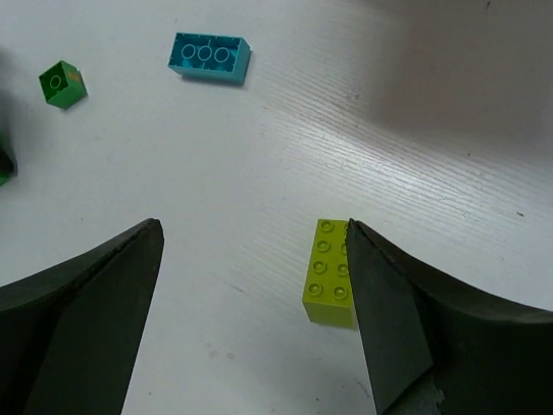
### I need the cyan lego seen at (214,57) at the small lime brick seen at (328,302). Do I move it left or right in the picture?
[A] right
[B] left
[A]

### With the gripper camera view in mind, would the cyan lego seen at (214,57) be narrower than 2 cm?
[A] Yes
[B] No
[B]

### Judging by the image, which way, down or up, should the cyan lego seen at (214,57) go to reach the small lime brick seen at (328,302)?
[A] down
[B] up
[A]

